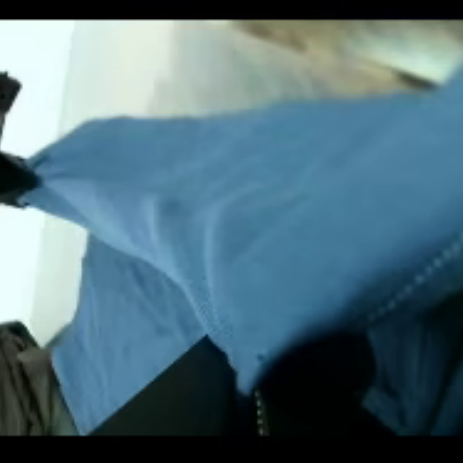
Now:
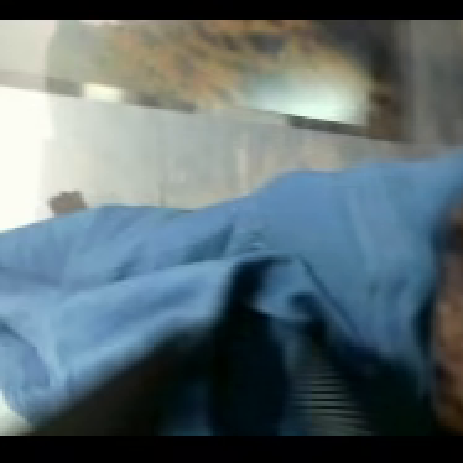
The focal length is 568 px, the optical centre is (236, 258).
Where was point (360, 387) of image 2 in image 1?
on the gripper
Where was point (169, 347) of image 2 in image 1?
on the gripper
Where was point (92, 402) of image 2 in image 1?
on the gripper
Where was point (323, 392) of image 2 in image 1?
on the gripper
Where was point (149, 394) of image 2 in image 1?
on the gripper
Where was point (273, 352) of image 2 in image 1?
moved
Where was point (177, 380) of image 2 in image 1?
on the gripper
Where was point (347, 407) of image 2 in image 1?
on the gripper
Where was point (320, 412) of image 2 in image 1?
on the gripper
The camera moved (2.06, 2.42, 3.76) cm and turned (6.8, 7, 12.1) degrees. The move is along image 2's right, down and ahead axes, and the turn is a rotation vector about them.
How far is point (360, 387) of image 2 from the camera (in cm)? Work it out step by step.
Same point in image 1: it moves with the camera, so can't triangulate
Estimated depth ≈ 12.2 cm
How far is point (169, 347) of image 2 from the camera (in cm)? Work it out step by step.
Same point in image 1: it moves with the camera, so can't triangulate
Estimated depth ≈ 13.8 cm
